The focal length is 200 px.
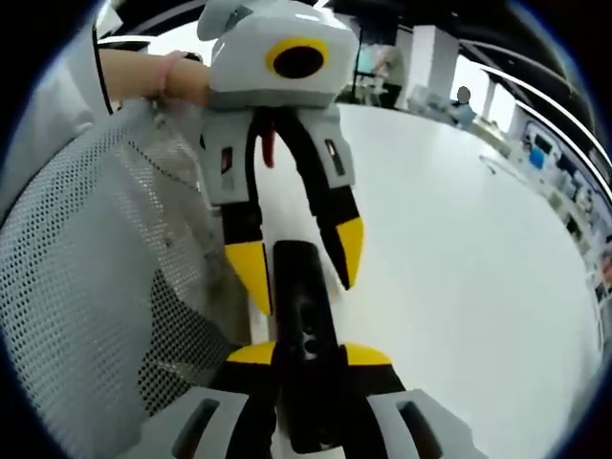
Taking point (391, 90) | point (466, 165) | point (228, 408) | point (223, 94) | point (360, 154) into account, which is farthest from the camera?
point (391, 90)

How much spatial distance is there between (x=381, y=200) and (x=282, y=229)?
12.0cm

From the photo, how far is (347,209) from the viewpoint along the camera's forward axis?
0.414ft

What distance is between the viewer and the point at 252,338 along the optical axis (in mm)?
123

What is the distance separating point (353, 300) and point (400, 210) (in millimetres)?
127

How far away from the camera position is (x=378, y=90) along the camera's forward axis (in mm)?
1502

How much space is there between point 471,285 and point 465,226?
0.09 m

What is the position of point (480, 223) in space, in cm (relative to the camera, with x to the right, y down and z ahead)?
(24.6, -3.2, 20.7)

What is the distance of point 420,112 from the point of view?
1.79 m

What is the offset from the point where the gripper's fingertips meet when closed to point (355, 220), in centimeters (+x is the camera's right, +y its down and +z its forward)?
(2.0, -7.2, 0.0)

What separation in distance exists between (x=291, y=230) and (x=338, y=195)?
74mm

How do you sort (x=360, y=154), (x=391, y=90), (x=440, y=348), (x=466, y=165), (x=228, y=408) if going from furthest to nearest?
1. (x=391, y=90)
2. (x=466, y=165)
3. (x=360, y=154)
4. (x=440, y=348)
5. (x=228, y=408)

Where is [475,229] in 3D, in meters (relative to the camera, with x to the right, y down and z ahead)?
(0.224, -0.022, 0.199)

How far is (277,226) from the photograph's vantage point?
0.625 feet

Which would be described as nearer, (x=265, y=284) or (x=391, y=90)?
(x=265, y=284)

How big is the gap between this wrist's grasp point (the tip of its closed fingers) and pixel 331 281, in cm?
3.8

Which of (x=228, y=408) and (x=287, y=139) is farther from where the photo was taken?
(x=287, y=139)

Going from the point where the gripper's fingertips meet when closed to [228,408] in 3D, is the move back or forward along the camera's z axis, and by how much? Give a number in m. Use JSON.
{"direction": "back", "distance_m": 0.081}

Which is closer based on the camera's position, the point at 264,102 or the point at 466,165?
the point at 264,102

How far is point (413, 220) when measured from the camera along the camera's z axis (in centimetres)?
20.2

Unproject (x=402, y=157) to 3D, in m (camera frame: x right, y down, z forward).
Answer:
(0.171, -0.159, 0.311)

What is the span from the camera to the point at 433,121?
2.090 ft

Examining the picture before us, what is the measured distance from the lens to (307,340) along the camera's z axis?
0.10m

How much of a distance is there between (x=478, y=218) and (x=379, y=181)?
6.46 inches

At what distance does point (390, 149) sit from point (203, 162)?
0.35 meters

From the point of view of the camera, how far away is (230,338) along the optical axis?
126mm

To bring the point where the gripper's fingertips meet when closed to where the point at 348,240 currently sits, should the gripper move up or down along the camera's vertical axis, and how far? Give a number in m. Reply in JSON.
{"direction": "up", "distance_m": 0.059}
